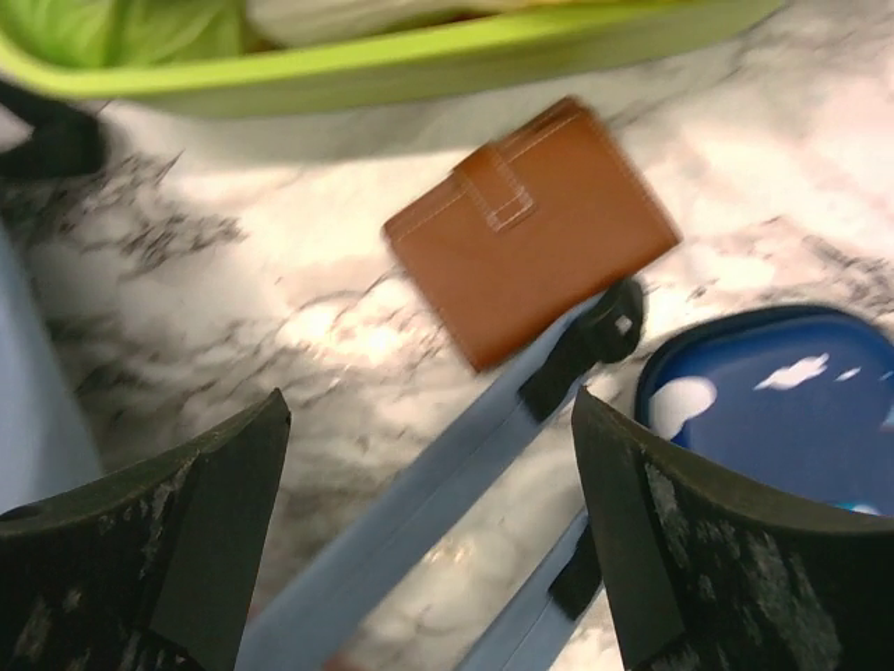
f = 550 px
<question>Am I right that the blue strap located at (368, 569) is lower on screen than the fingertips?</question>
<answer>yes</answer>
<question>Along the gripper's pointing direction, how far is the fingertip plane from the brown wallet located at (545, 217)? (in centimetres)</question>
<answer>10.5 centimetres</answer>
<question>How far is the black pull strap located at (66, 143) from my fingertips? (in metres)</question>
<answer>0.256 metres</answer>
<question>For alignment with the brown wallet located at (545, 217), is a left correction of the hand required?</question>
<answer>no</answer>
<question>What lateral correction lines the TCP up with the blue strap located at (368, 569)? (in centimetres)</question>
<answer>left: 2.3 centimetres</answer>
